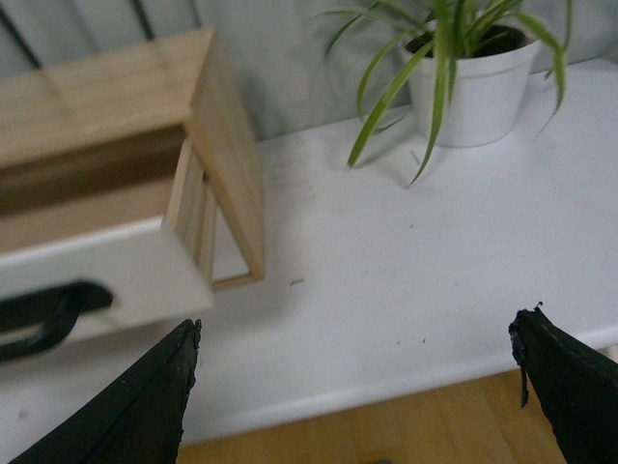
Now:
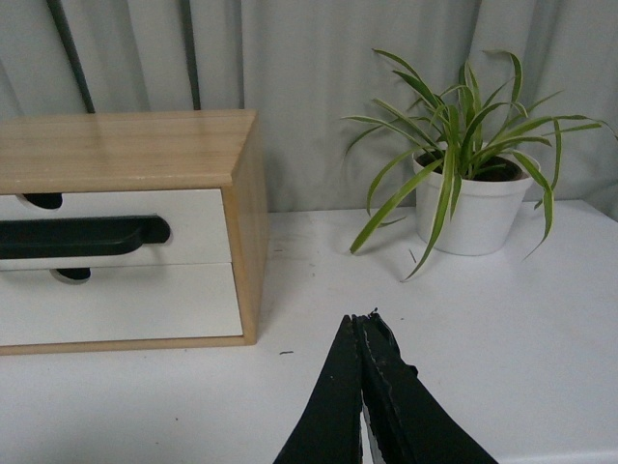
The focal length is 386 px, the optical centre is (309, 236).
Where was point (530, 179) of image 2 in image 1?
[537, 43]
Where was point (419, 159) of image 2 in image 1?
[408, 46]
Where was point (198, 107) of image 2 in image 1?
[151, 38]
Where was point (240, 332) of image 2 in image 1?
[247, 270]
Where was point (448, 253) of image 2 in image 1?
[454, 148]
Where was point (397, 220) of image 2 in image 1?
[394, 123]
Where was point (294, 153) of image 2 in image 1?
[269, 69]
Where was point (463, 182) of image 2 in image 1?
[458, 62]
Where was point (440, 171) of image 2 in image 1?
[432, 55]
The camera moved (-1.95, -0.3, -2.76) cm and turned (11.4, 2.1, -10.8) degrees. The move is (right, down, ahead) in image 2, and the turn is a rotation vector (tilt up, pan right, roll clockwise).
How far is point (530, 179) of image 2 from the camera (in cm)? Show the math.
Same point in image 1: (537, 43)
Lens distortion: small
With the camera's turn undone = (537, 43) rotated by (-11.4, -2.1, 10.8) degrees = (527, 174)
Parallax in y = 174 - 179 = -5 px, too small to triangulate
Depth ≈ 51.8 cm
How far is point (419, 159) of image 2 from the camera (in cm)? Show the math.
Same point in image 1: (408, 46)
Lens distortion: small
With the camera's turn undone = (408, 46) rotated by (-11.4, -2.1, 10.8) degrees = (411, 153)
Parallax in x = 411 - 419 = -8 px, too small to triangulate
Depth ≈ 59.4 cm
